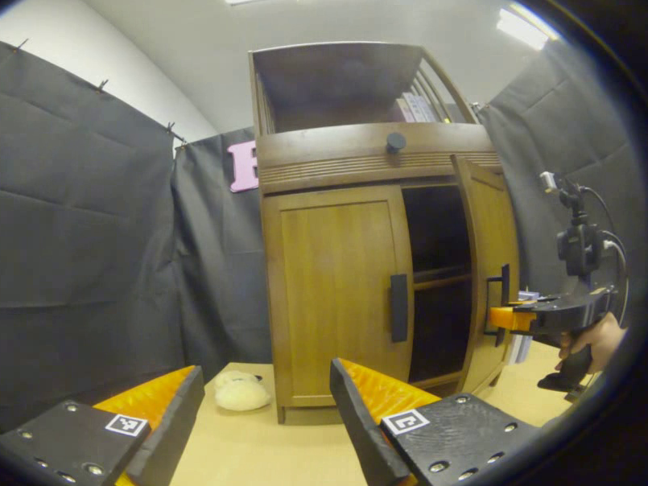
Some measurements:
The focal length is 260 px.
* **camera-to-wooden shoe cabinet near 339,158 distance (m):** 0.465
* **far object pixel 173,287 vs the black handle near 398,308:** pixel 173,287
* **pixel 195,293 distance from lens (m):** 1.104
* **camera-to-pixel 59,278 distance (m):** 0.484
* **d(pixel 185,232, the wooden shoe cabinet near 339,158) (m):** 0.998
* **camera-to-pixel 185,232 distance (m):** 1.145
* **distance from camera to pixel 188,265 (m):** 1.120
* **depth order pixel 202,312 vs pixel 340,244 - farther:** pixel 202,312
